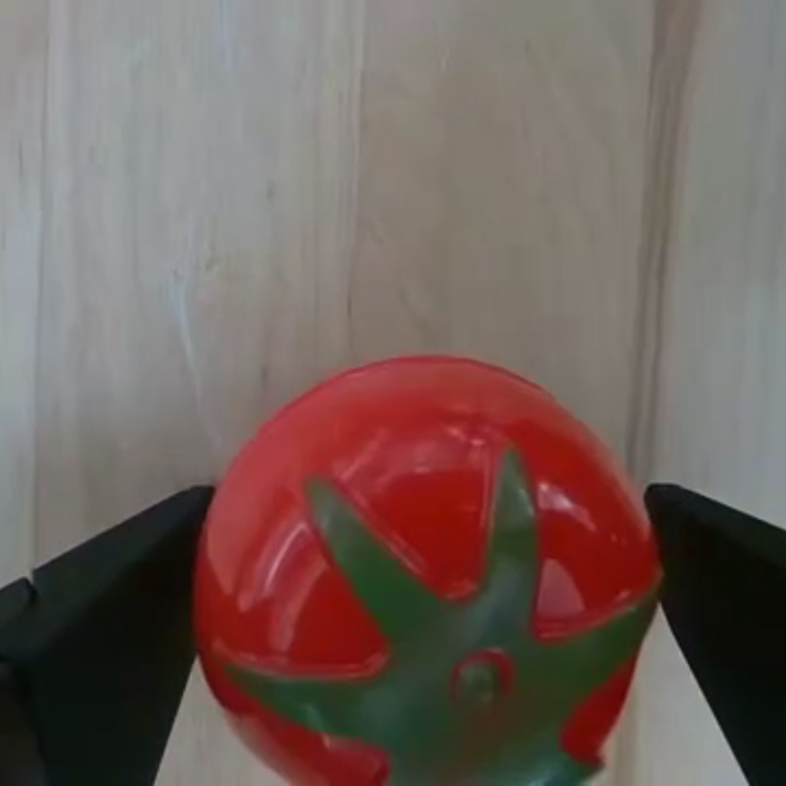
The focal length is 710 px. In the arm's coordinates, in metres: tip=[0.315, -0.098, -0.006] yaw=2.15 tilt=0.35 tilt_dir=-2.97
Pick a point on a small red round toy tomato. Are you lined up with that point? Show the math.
Small red round toy tomato: pixel (426, 573)
Spot straight below the gripper: (435, 523)
Error right in the image ≈ -0.010 m
Error up in the image ≈ 0.003 m
Image right, in the arm's axes = (cos(yaw), sin(yaw)) = (cos(2.15), sin(2.15)) = (-0.547, 0.837)
Image up, in the arm's axes = (-sin(yaw), cos(yaw)) = (-0.837, -0.547)
Move = error right × image right + error up × image up = -0.010 × (-0.547, 0.837) + 0.003 × (-0.837, -0.547) = (0.003, -0.010) m
Goal = tip + move = (0.315, -0.098) + (0.003, -0.010) = (0.318, -0.108) m
Distance to move = √(0.003² + (-0.010)²) = 0.010 m
Lined up (within 0.02 m)? 0.010 < 0.02, so yes
